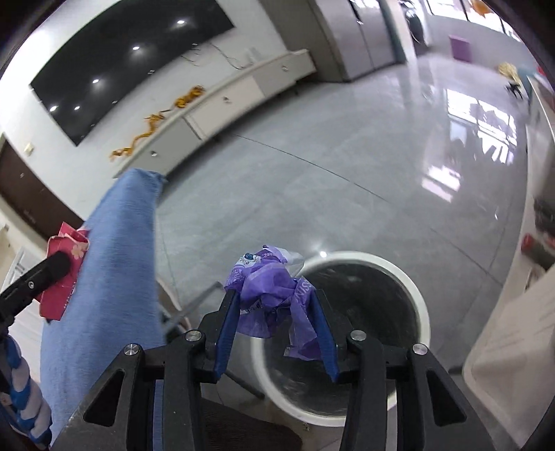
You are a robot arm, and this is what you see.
Prompt: When you look at this picture and think about how far things are from the camera, which would you say is nearer, the round bin at [409, 288] or the crumpled purple wrapper at [271, 295]?
Response: crumpled purple wrapper

Prompt: When you look at this picture and think about how far things are from the camera, which would you say is nearer, the spot at pixel [416, 175] or the spot at pixel [355, 313]?
Response: spot at pixel [355, 313]

Prompt: When you look at this picture and think about how far things are from the camera, which would you say is nearer, the spot at pixel [404, 142] or the spot at pixel [107, 214]?
Response: spot at pixel [107, 214]

Prompt: When you look at this picture and think about how far things are from the camera, which would you say is nearer, the spot at pixel [357, 139] or the spot at pixel [164, 213]?
Response: spot at pixel [357, 139]

Prompt: Depth to the spot at pixel [445, 321], please. Measure in inches.
Response: 14.3

Prompt: Length of the straight line joining the crumpled purple wrapper at [271, 295] and the round bin at [409, 288]? Measure in inches.
Response: 8.5

